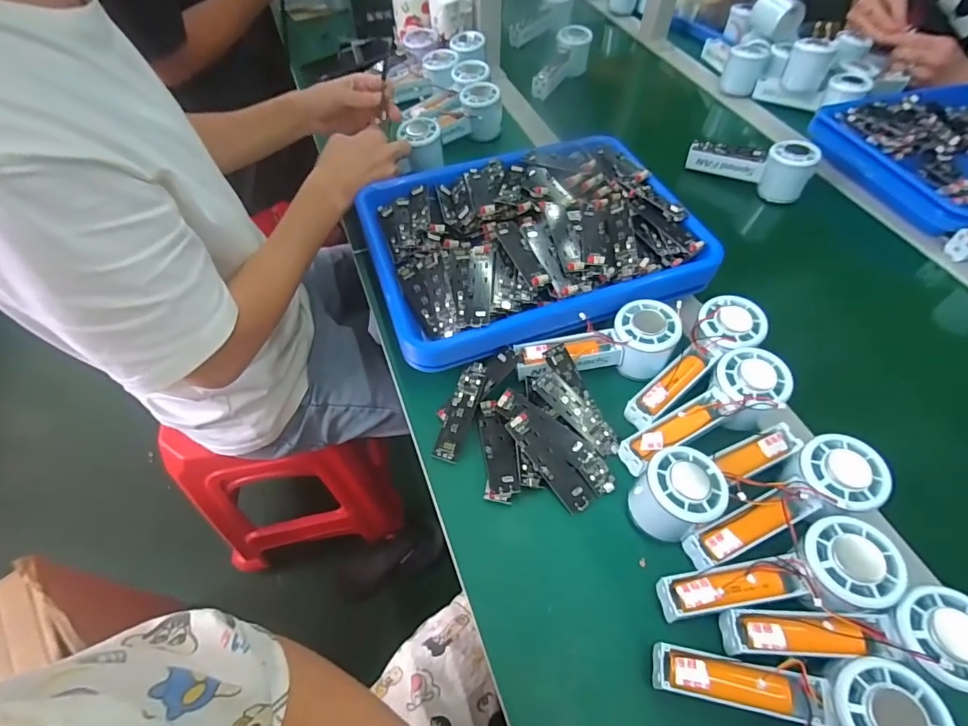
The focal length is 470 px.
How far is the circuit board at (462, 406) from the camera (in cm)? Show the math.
Endpoints: (480, 361), (440, 459)
True span: about 9.5 cm
Apparent span = sqrt((480 - 440)^2 + (459 - 361)^2) = 106 px
Distance = focal length * true span / apparent span = 470 * 9.5 / 106 = 42.1 cm
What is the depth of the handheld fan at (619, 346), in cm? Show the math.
Endpoints: (518, 379), (680, 317)
True span: about 16.2 cm
Apparent span = sqrt((680 - 518)^2 + (379 - 317)^2) = 173 px
Distance = focal length * true span / apparent span = 470 * 16.2 / 173 = 44.0 cm
